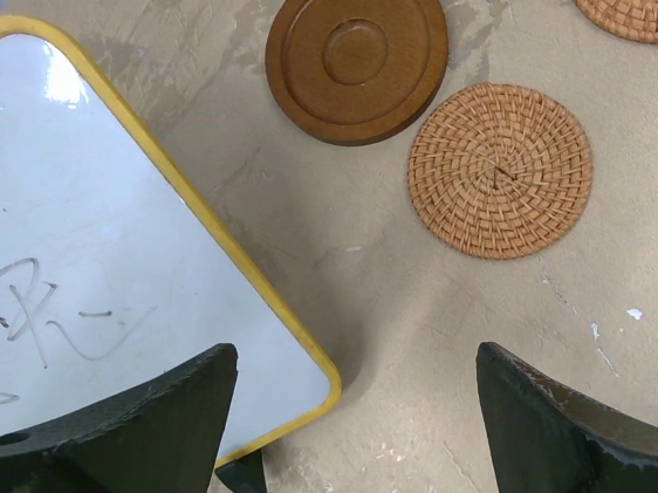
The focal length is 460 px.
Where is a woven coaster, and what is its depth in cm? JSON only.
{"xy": [500, 168], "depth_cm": 24.9}
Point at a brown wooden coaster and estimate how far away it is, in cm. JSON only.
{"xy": [357, 60], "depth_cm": 26.9}
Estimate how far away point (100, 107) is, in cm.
16.9
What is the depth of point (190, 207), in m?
0.19
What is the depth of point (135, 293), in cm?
20.3
